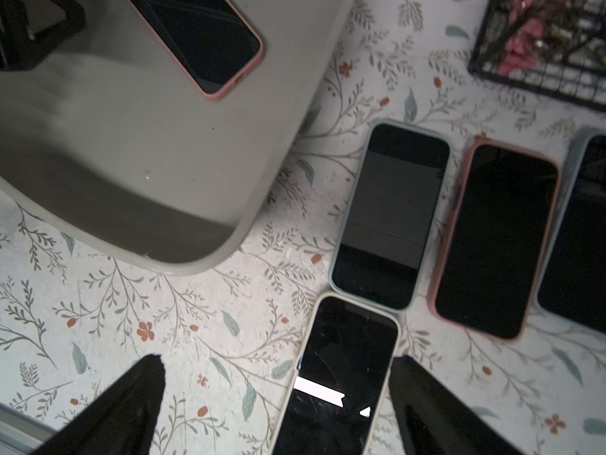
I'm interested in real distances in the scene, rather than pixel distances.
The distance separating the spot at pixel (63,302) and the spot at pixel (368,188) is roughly 319 millimetres.
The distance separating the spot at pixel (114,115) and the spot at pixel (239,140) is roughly 134 millimetres.
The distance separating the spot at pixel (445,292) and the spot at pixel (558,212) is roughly 113 millimetres.
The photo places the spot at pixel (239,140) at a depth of 243 millimetres.
